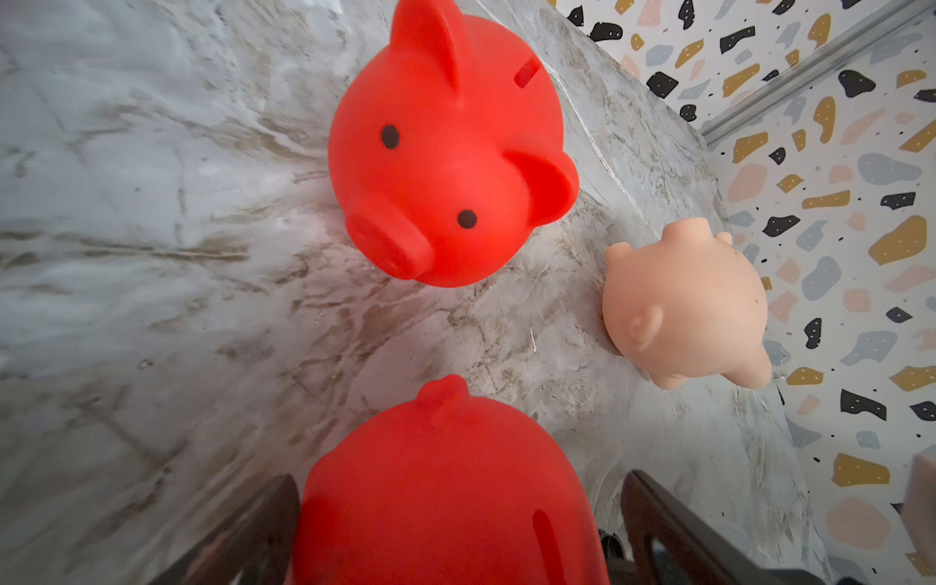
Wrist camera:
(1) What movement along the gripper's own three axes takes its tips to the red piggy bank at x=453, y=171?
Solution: 0.003 m to the left; 0.075 m up; 0.058 m forward
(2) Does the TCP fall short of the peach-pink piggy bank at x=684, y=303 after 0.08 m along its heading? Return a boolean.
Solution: True
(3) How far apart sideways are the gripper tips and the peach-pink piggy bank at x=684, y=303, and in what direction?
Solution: 0.146 m to the right
